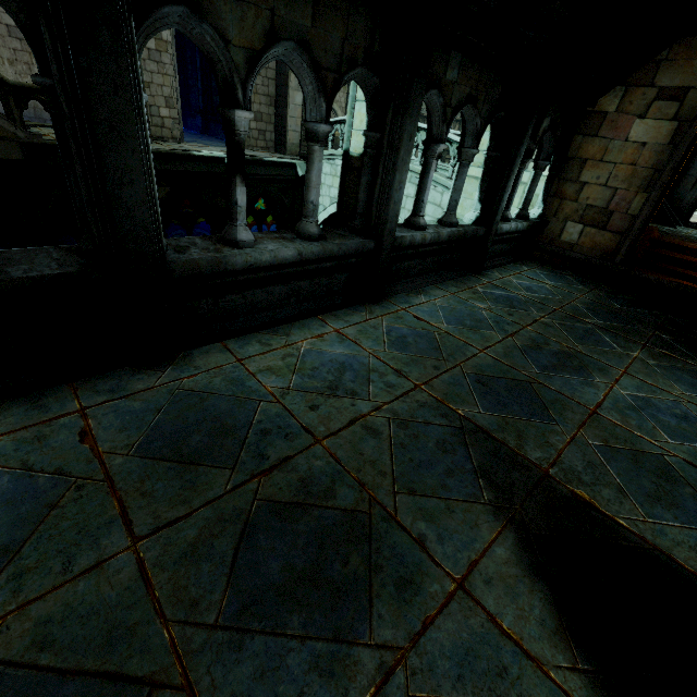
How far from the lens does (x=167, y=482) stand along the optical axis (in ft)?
7.84

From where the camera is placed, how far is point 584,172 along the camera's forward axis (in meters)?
8.27

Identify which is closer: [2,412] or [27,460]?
[27,460]

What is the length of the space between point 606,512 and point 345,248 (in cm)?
376

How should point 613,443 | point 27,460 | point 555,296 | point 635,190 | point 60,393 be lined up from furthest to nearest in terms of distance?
point 635,190
point 555,296
point 613,443
point 60,393
point 27,460

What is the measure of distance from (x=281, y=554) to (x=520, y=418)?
2.61 m

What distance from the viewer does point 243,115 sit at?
125 inches

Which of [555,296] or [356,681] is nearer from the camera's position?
[356,681]

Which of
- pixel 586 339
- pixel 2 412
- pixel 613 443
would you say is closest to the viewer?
pixel 2 412

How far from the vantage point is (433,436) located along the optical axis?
3.13 m

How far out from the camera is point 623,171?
7.76 m

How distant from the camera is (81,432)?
2639 millimetres

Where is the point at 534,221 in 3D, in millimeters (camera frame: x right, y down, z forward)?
(4479, -3060, 8406)

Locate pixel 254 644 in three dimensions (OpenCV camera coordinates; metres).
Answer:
(-0.47, 1.47, 1.73)

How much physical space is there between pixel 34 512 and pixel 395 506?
2.27 metres

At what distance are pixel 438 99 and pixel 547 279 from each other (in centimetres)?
485

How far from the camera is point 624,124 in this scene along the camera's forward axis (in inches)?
297

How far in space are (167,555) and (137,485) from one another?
576mm

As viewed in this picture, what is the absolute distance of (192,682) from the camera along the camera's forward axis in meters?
1.58

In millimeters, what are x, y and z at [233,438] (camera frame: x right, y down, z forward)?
(-922, 721, 2797)

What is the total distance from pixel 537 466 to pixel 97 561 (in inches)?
126

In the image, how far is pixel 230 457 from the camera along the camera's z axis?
2.63m

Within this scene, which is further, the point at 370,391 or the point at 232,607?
the point at 370,391
